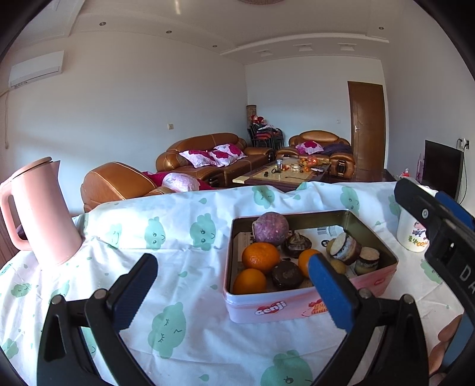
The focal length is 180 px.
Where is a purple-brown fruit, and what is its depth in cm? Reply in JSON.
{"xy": [271, 227], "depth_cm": 23.4}
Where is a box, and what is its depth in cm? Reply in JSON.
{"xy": [302, 302], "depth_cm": 14.3}
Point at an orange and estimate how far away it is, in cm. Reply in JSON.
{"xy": [263, 256], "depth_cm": 21.0}
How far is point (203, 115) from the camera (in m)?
3.175
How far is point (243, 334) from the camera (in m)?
0.145
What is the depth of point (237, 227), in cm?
28.3
